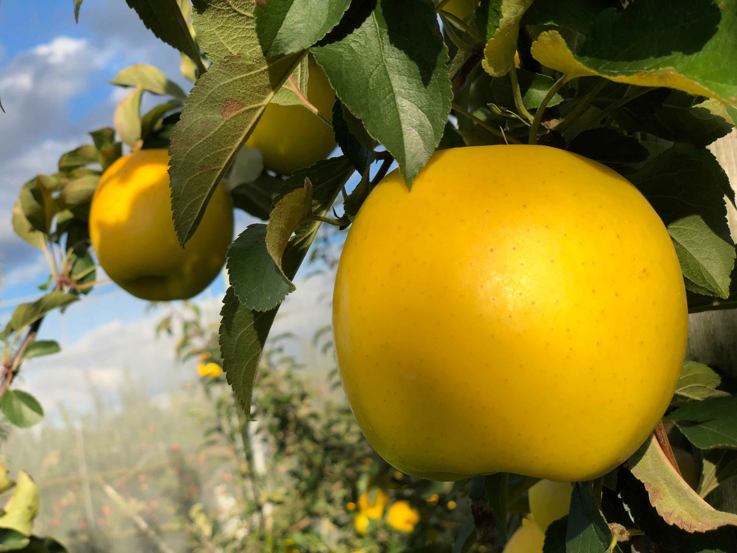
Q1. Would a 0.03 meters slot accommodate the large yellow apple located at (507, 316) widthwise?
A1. nope

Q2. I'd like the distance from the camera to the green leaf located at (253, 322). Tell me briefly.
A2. The range from the camera to the green leaf located at (253, 322) is 0.229 meters.

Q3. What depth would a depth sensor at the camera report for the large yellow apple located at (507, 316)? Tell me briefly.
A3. The large yellow apple located at (507, 316) appears at a camera distance of 0.187 meters.

